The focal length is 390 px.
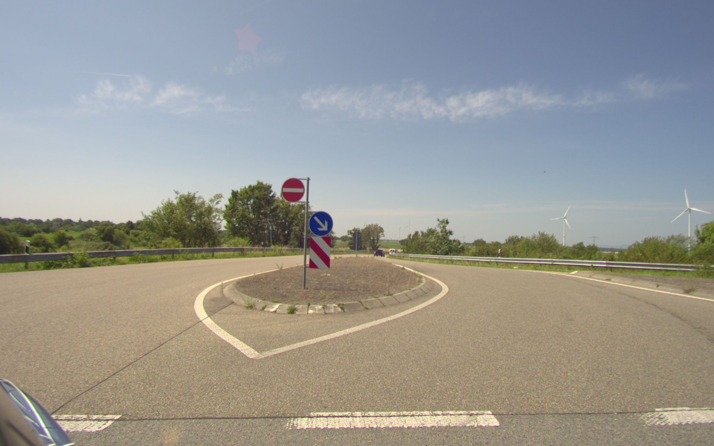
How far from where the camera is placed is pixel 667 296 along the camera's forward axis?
9691 millimetres

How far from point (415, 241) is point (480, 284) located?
5413 centimetres

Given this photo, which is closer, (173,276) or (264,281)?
(264,281)

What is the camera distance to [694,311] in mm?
7886

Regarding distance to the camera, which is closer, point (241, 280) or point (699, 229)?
point (241, 280)

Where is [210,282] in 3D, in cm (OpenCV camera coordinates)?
(-440, 172, 1167)

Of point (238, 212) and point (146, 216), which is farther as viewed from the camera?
point (238, 212)

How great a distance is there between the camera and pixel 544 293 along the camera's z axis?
10.2 m

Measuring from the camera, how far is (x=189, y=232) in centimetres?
2993

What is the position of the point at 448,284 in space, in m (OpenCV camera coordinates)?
(2.78, 1.81, 12.03)

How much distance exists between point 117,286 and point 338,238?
6272 mm

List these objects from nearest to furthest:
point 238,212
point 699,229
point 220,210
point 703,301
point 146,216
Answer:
point 703,301
point 146,216
point 220,210
point 238,212
point 699,229

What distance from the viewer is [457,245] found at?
4713 cm

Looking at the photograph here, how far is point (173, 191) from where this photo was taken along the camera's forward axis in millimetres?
34171

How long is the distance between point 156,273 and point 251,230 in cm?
3101

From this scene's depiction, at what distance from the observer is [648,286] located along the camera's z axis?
11758 millimetres

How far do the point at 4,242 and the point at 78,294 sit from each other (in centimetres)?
8310

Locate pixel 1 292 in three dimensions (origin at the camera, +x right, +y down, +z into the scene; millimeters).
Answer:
(-8419, 1591, 9037)

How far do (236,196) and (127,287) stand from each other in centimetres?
3632

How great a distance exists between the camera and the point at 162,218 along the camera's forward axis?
30.0 meters

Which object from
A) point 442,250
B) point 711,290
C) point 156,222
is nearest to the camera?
point 711,290

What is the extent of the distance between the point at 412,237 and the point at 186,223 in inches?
1622

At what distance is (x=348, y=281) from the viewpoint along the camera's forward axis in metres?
10.9
